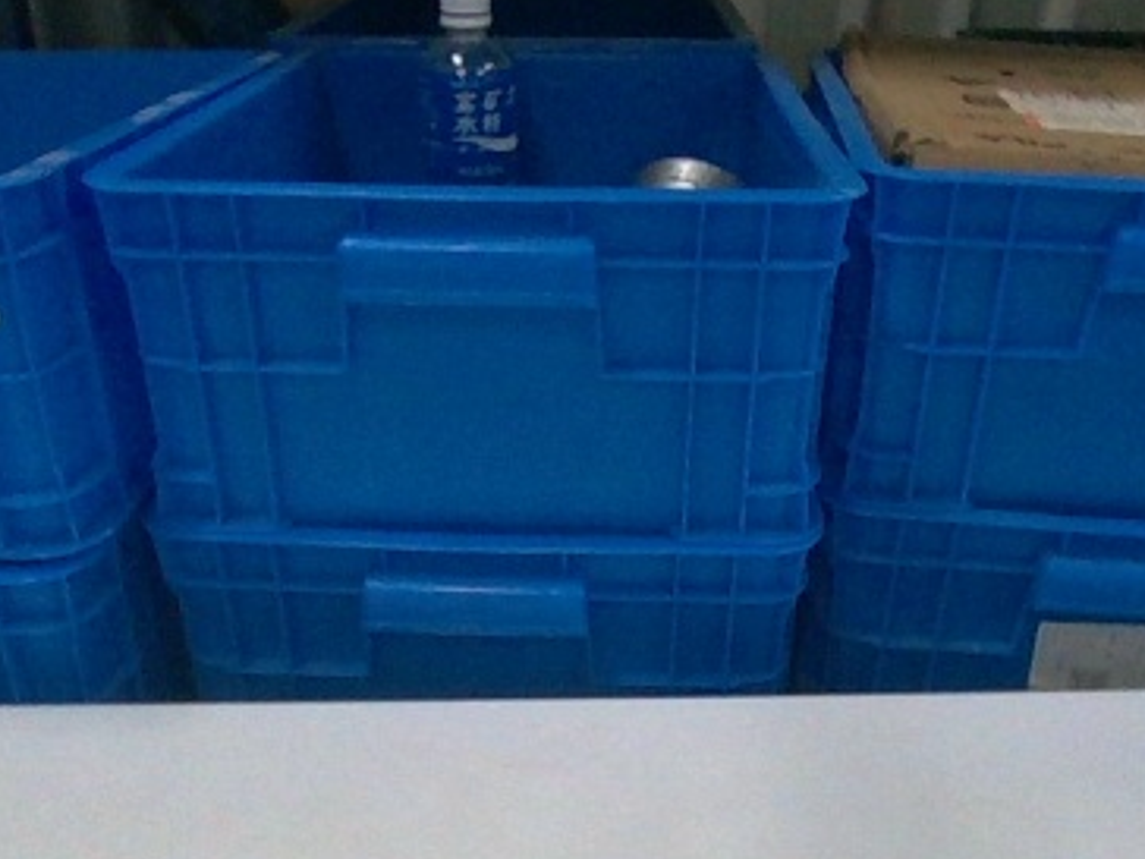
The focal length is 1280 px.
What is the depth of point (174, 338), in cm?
53.8
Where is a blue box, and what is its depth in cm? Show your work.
Position in the image: (574, 350)
Opposite edges: (129, 288), (827, 294)
Size in the image = √((827 - 129)² + (294 - 288)²) = 698 px
True size ≈ 29.0 cm
Distance from the camera = focal length · true size / size in the image = 1280 · 29.0 / 698 = 53.2 cm
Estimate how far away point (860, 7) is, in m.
1.92
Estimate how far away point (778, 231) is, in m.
0.51
